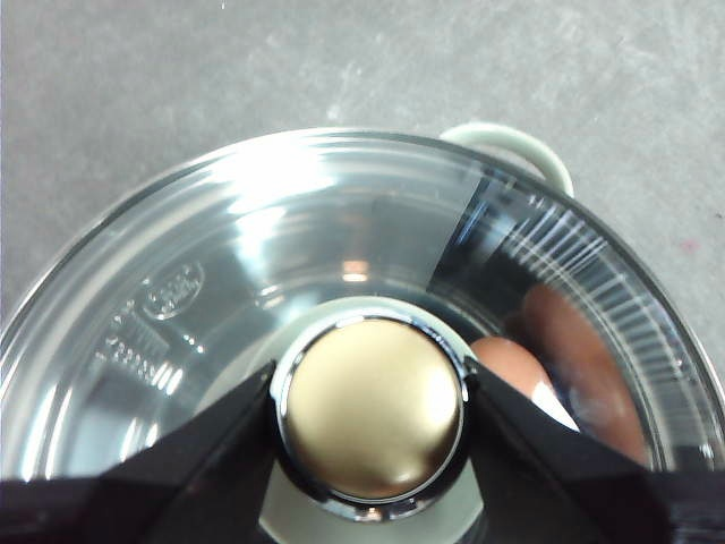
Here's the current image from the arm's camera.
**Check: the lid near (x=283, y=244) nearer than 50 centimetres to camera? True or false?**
True.

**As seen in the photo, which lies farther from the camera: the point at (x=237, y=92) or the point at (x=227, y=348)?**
The point at (x=237, y=92).

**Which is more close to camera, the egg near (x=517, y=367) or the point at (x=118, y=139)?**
The egg near (x=517, y=367).

